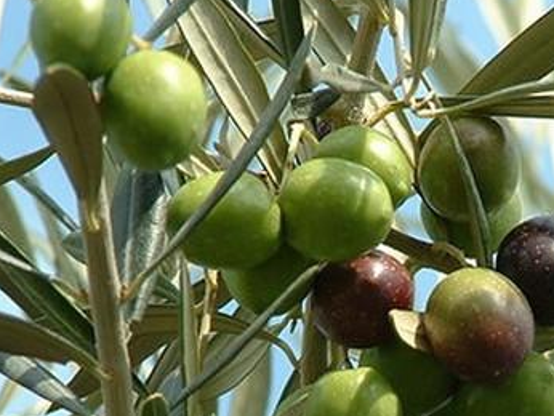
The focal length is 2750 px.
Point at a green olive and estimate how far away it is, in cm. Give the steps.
Position in the image: (154, 108)
Opposite edges: (152, 50), (156, 168)
Apparent size = sqrt((156 - 152)**2 + (168 - 50)**2) = 118 px
True size ~ 1.9 cm
Depth = focal length * true size / apparent size = 2750 * 1.9 / 118 = 44.3 cm
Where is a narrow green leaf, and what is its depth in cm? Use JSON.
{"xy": [224, 66], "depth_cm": 52.7}
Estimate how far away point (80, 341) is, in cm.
49.8
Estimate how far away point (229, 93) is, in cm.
52.9
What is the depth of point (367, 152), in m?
0.51
